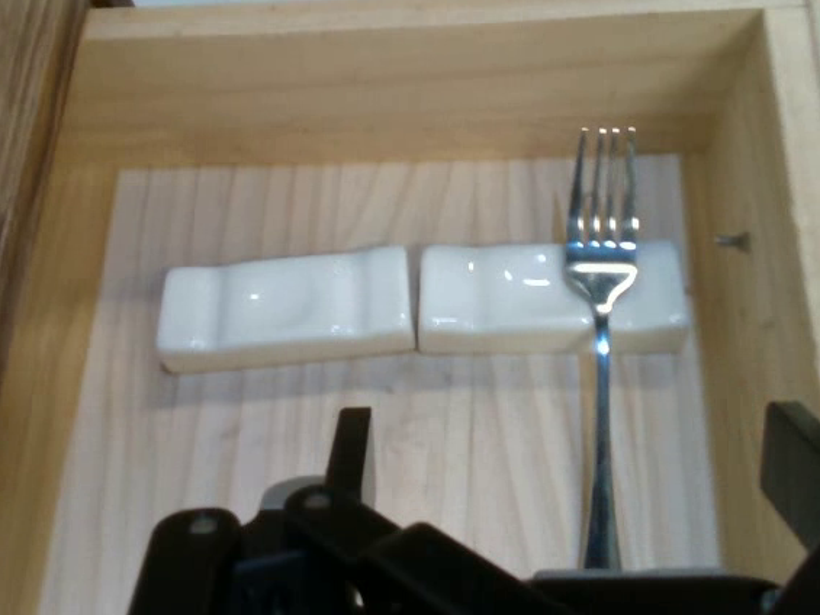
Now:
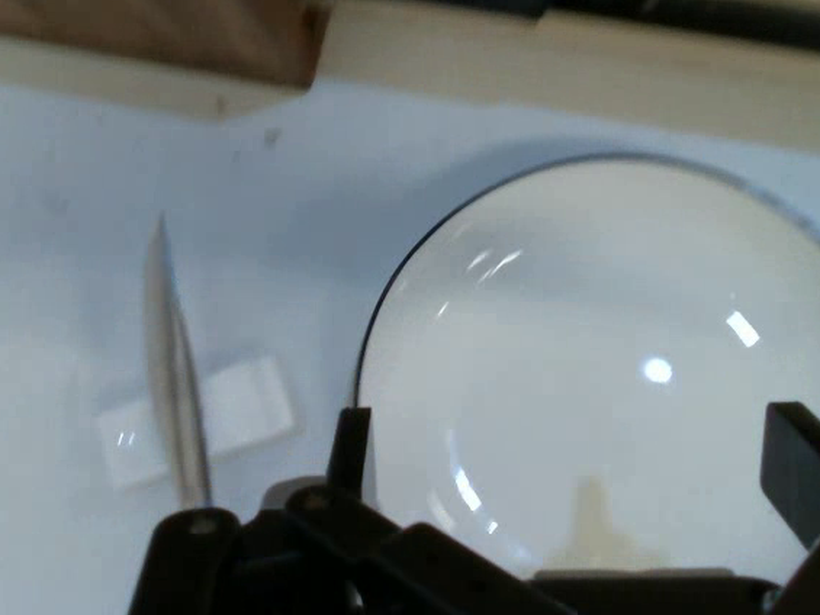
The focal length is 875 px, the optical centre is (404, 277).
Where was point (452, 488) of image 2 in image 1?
out of view
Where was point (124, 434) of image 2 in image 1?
out of view
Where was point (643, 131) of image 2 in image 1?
out of view
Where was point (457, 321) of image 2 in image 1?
out of view
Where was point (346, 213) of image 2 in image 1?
out of view
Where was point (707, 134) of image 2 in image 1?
out of view
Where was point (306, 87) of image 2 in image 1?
out of view
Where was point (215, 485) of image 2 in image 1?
out of view
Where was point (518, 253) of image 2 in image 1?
out of view
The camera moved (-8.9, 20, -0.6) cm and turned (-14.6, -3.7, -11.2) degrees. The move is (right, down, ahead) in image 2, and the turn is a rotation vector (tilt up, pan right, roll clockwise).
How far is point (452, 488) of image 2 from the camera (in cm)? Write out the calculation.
In image 1: out of view, so can't triangulate
Depth by eye: about 32.3 cm
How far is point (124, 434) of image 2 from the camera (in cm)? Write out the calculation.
In image 1: out of view, so can't triangulate
Depth by eye: about 33.5 cm
